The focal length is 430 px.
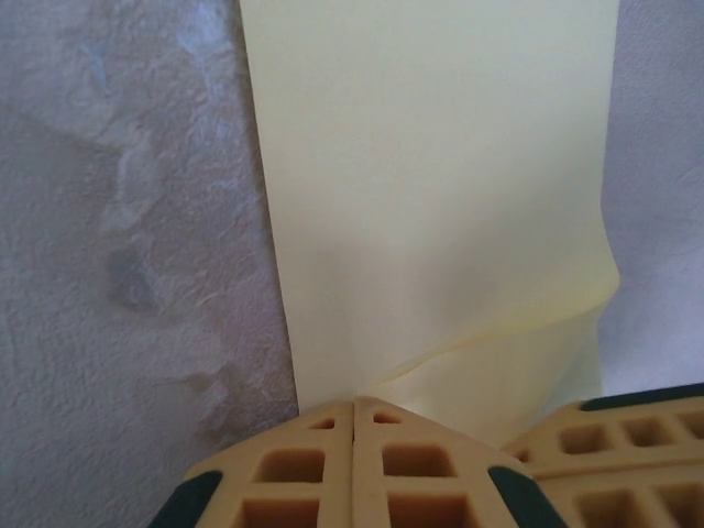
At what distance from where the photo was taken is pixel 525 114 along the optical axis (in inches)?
3.87

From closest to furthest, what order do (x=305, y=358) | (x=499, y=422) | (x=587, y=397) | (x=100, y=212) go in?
(x=100, y=212) → (x=305, y=358) → (x=499, y=422) → (x=587, y=397)

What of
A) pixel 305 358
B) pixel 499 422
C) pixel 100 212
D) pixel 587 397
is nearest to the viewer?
pixel 100 212

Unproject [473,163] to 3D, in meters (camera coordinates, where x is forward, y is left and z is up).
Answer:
(0.094, -0.028, 0.021)

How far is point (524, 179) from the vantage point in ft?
0.339

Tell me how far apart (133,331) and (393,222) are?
5.1 cm

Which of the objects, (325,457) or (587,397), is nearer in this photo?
(325,457)

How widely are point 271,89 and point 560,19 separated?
73 mm

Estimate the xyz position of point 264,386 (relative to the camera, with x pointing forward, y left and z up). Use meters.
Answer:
(0.082, 0.016, -0.024)

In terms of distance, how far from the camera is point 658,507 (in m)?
0.072

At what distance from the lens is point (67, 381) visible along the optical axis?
2.53 inches

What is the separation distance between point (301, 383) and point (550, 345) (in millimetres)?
79

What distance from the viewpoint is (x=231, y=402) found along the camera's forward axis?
7.9cm

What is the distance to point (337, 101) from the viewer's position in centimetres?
7.5

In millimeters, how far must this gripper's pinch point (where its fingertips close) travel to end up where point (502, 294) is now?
49

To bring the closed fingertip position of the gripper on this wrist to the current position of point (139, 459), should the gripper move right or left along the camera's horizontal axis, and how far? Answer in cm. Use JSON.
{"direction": "left", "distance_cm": 3.7}

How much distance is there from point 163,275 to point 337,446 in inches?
1.55

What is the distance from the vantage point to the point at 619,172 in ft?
0.404

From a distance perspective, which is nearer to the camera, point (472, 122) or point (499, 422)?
point (472, 122)

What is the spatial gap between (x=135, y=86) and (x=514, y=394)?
11.6 cm

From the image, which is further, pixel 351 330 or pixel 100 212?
pixel 351 330

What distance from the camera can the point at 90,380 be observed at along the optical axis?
66 millimetres

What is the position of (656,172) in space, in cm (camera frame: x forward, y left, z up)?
(13.3, -9.7, 2.8)

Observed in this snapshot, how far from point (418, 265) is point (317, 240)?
0.025m

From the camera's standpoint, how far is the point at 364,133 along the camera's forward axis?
7.9cm

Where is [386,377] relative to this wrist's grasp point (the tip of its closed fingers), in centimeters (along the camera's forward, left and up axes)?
(0.2, -0.8, 0.8)

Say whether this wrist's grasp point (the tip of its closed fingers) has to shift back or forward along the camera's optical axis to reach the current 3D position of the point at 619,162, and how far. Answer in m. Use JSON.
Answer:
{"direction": "forward", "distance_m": 0.028}
